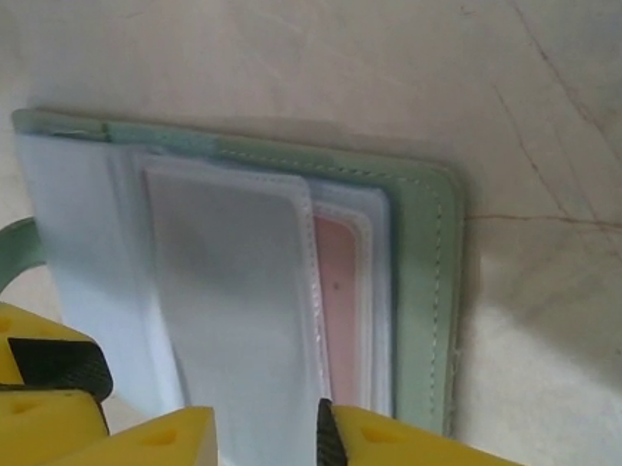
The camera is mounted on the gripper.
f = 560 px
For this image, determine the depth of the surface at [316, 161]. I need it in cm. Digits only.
11.4

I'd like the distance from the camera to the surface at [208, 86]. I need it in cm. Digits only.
12.8

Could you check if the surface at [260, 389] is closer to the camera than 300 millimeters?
Yes.

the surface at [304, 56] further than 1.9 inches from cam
Yes.

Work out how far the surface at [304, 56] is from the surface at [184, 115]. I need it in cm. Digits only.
4.2

